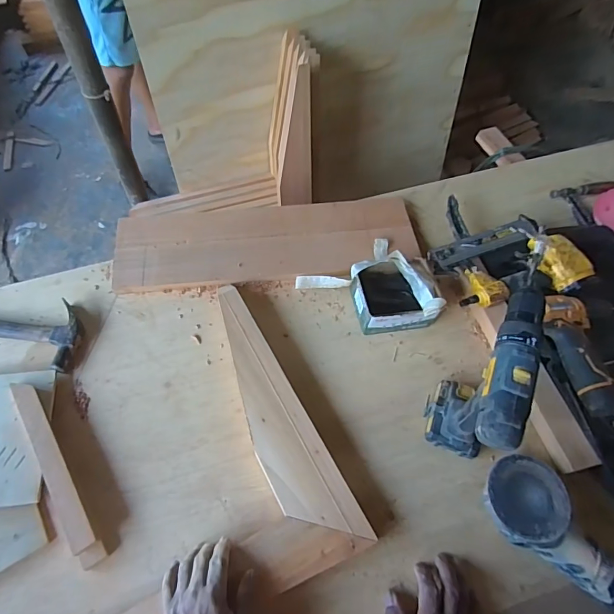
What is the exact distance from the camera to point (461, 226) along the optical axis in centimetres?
82.9

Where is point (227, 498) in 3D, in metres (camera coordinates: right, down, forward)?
(-0.120, 0.285, 0.602)

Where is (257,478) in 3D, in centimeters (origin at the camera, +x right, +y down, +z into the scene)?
(-7.6, 25.8, 61.2)

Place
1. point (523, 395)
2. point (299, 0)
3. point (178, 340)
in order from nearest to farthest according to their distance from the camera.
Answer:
1. point (523, 395)
2. point (178, 340)
3. point (299, 0)

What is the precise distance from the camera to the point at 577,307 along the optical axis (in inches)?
28.88

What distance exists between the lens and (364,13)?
113.1 centimetres

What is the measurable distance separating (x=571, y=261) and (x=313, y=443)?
1.753 ft

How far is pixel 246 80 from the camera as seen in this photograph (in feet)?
3.72

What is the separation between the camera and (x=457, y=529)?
2.019 feet

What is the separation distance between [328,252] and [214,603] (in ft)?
1.93

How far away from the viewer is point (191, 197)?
1.31m

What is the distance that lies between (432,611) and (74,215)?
6.197 feet

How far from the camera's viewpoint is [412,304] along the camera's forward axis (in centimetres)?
75.4

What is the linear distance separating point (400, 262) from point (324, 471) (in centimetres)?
37.6

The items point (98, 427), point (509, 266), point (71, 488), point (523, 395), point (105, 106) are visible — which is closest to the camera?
point (523, 395)

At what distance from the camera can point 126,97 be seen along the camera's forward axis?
1.51 m

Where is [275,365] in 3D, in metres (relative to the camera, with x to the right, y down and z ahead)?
(-0.055, 0.096, 0.673)

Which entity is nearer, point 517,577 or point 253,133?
point 517,577

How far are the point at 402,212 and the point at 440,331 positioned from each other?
0.26 m

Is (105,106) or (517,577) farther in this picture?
(105,106)

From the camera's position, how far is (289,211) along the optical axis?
85.9cm

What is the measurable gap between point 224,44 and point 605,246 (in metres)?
0.97

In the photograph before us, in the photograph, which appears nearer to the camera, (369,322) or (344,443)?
(344,443)
